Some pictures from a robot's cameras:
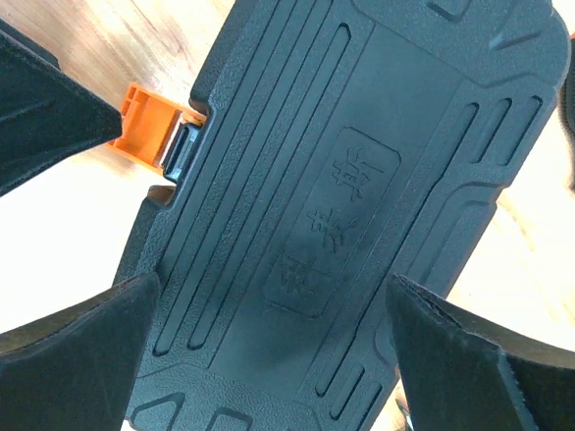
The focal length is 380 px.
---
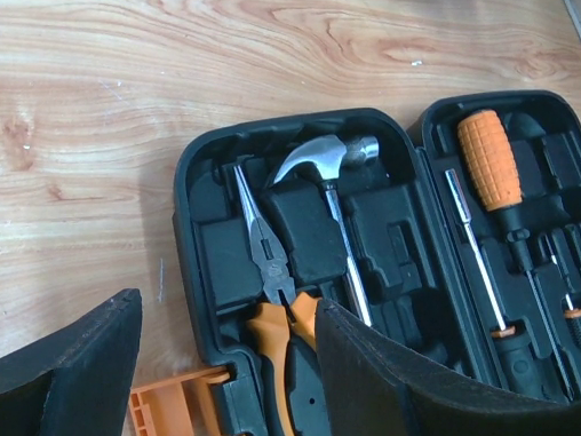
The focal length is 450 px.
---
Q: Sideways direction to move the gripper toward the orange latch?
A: left
